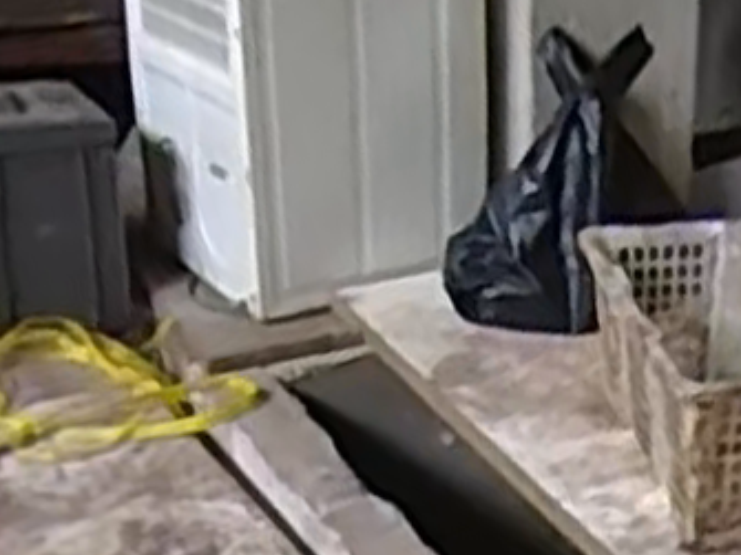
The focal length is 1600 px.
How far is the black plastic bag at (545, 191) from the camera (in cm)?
168.9
